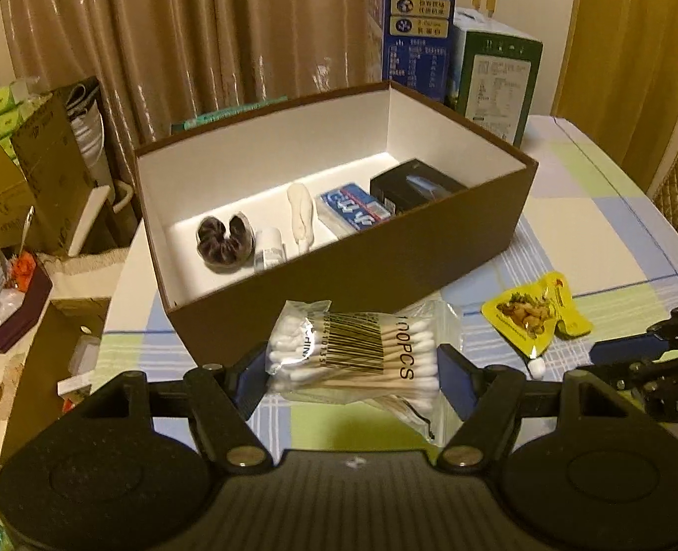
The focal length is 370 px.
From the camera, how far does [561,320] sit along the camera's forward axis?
0.987ft

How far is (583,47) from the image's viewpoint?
0.51 m

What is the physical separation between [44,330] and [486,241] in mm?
693

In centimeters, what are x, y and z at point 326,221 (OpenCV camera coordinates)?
(-1.4, -5.9, 40.3)

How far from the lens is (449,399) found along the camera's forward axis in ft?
0.39

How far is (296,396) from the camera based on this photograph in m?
0.13

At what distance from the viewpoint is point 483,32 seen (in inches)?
14.67

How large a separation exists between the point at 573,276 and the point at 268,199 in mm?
373

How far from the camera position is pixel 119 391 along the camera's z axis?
3.20 inches

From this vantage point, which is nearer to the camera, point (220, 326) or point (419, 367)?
point (419, 367)

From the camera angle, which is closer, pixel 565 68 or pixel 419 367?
pixel 419 367

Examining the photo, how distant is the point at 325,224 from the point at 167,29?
4.108 ft

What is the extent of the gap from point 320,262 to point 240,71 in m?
1.26

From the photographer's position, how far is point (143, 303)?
341 mm

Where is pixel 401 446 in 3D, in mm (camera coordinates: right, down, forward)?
(45, 126, 250)

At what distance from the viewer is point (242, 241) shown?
349 millimetres

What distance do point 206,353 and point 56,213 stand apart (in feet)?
3.15

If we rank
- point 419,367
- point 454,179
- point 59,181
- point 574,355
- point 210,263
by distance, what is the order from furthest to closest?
point 59,181, point 454,179, point 210,263, point 574,355, point 419,367

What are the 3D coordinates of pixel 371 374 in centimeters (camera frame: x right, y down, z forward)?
(1.2, 3.6, 13.1)

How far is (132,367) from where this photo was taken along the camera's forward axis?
0.29 m

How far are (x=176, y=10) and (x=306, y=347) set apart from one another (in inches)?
55.39

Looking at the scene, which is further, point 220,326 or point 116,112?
point 116,112

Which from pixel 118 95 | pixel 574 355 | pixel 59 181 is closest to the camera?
pixel 574 355
